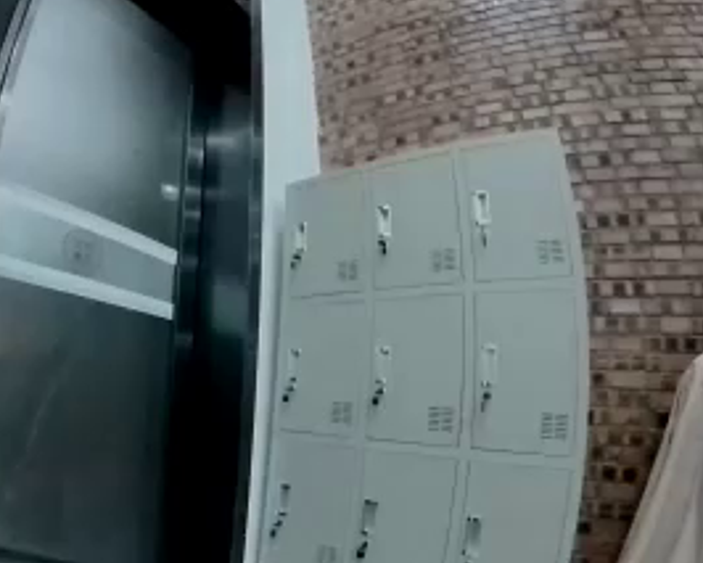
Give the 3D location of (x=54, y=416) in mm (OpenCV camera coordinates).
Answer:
(-692, 297, 726)

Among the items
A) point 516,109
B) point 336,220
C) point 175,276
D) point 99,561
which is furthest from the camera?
point 516,109

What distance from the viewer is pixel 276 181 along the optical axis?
1.51 meters

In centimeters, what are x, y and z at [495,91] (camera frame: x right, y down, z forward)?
(63.6, -80.8, 179.6)

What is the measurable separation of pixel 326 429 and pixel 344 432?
60 mm

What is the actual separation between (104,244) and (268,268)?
21.54 inches

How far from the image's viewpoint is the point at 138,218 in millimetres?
1120

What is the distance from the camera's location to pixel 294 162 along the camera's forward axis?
5.563 ft

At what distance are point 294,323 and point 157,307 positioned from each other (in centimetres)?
45.3

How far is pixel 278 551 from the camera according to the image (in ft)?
3.54

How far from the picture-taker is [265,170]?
1.45m

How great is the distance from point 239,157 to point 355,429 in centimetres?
98.8

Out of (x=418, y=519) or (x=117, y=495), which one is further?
(x=418, y=519)

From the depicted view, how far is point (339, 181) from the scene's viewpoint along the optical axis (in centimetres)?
143.3

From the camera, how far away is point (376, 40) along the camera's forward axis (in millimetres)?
2108

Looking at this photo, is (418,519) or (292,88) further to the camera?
(292,88)

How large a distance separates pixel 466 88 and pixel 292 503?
5.969ft

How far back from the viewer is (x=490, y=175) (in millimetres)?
1251

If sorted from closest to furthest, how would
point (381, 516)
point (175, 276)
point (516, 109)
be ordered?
1. point (381, 516)
2. point (175, 276)
3. point (516, 109)

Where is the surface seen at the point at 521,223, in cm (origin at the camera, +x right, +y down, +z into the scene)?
(46.8, -16.7, 117.8)

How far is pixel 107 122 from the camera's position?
1.07m

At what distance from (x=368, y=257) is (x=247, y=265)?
1.233ft

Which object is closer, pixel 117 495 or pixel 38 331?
pixel 38 331
